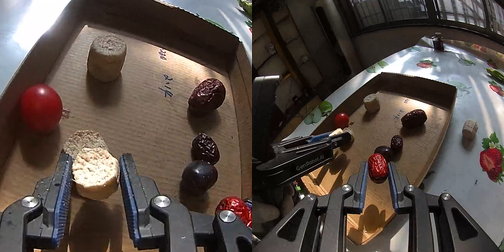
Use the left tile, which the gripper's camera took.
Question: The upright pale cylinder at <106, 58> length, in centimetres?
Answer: Around 4.1 cm, longest side.

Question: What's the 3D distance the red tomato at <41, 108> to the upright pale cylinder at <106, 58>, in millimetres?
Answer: ~65 mm

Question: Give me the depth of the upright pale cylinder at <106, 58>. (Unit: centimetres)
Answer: Approximately 16.6 cm.

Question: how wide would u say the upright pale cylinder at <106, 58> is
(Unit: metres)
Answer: Maybe 0.029 m.

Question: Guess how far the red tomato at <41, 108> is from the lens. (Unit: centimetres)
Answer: Around 13.4 cm.

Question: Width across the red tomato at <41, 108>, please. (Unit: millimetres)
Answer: roughly 28 mm

